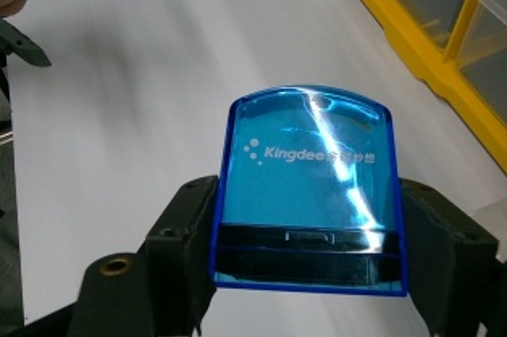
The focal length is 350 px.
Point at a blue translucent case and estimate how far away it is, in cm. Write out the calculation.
Location: (309, 236)
Edges: (307, 291), (317, 88)
Size in the image = √((317 - 307)² + (291 - 88)²) = 203 px
Real size ≈ 5.0 cm
Depth = focal length · real size / size in the image = 350 · 5.0 / 203 = 8.6 cm
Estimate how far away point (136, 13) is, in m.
0.381
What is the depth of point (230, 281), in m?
0.080
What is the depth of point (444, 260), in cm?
6.9
